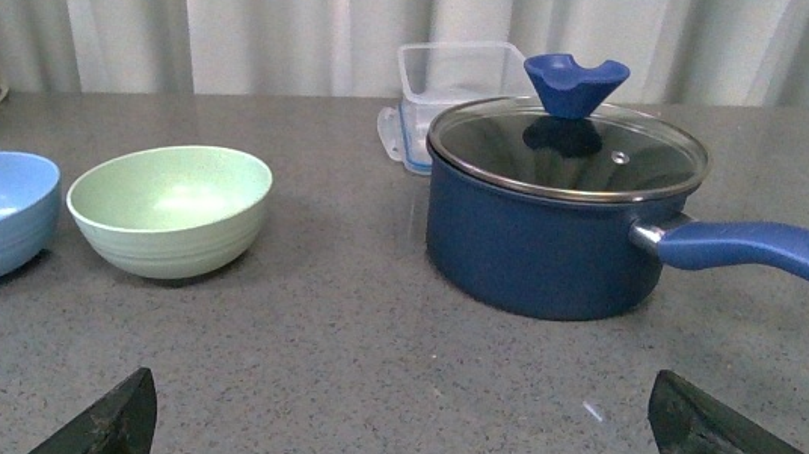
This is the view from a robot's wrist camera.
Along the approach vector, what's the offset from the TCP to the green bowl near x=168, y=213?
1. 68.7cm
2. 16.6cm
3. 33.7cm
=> 3.
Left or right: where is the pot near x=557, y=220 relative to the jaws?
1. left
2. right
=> 2.
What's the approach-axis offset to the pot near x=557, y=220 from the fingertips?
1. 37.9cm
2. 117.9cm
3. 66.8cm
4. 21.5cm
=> 4.
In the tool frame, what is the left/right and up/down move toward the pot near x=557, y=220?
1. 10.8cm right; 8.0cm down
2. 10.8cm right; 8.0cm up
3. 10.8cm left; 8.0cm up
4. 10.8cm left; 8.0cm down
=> 1.
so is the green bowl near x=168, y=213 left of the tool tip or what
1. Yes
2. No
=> 1.
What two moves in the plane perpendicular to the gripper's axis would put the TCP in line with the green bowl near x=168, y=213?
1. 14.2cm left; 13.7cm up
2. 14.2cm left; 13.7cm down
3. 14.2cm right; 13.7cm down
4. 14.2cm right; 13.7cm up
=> 2.
